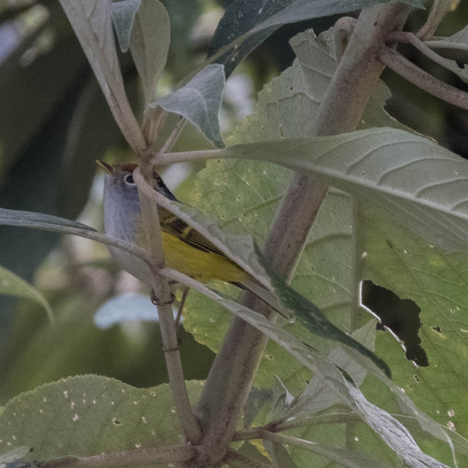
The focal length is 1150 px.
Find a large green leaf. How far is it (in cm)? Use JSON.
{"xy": [264, 193], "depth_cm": 53.6}
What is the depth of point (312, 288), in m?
0.531
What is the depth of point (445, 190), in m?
0.422
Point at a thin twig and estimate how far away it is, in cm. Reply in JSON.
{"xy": [163, 306], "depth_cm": 44.4}
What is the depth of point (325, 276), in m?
0.531
